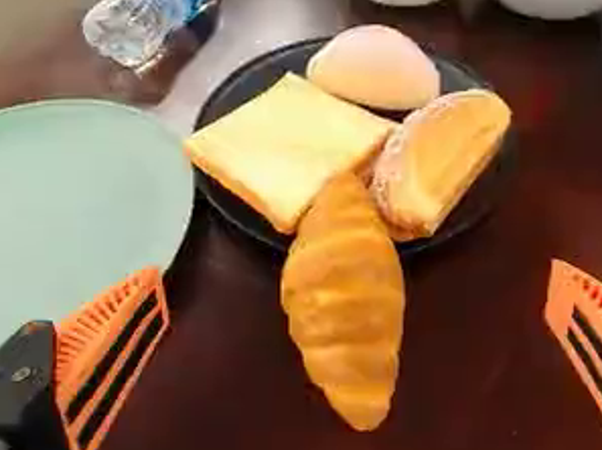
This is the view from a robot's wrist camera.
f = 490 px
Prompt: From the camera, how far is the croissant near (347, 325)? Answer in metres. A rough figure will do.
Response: approx. 0.24 m

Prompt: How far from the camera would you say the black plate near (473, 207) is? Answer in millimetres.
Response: approx. 339 mm

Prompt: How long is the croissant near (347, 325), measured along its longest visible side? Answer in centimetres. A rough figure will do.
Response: approx. 13 cm

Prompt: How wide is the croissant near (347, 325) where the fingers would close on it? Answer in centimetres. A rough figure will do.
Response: approx. 6 cm

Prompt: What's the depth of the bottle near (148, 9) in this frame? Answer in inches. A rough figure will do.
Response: approx. 18 in

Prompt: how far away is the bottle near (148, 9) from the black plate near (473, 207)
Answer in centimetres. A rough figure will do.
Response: approx. 36 cm

